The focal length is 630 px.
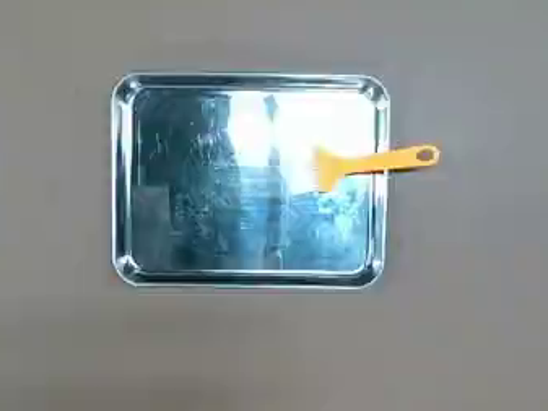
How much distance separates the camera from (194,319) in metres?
0.63

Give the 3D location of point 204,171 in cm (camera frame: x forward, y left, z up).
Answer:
(62.8, 6.9, 3.3)

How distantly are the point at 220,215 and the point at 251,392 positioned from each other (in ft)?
0.60

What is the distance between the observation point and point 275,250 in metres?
0.63

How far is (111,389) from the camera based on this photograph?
2.061ft

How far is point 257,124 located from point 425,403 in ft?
1.08

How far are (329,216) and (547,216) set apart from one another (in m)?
0.22

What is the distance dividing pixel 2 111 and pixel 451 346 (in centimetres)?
50.8

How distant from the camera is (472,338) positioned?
633mm

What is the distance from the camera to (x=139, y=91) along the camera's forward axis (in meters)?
0.62

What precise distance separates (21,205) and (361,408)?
40.2cm

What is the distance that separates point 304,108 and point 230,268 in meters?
0.17

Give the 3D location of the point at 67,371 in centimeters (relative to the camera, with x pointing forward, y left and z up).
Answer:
(62.8, 21.3, -17.0)

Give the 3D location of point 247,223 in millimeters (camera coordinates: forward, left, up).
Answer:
(629, 26, -19)

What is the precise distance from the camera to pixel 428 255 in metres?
0.63

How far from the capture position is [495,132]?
0.63 meters

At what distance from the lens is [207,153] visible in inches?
24.73

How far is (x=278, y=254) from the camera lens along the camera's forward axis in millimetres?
629
